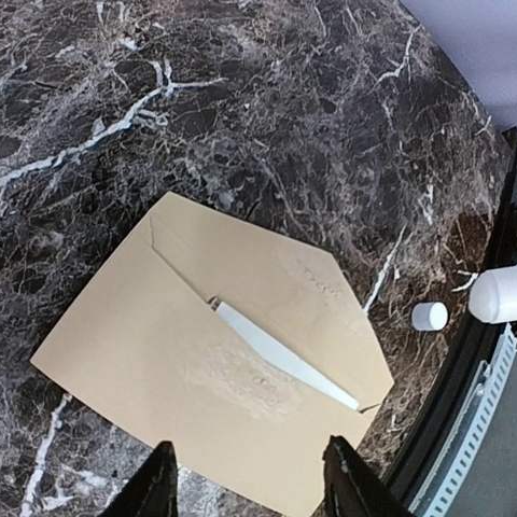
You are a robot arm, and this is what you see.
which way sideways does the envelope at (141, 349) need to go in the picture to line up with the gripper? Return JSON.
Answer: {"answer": "right"}
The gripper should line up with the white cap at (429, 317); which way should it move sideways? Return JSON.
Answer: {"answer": "right"}
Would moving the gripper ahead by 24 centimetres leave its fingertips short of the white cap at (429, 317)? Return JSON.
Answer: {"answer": false}
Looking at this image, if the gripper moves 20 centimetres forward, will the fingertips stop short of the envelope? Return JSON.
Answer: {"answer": false}
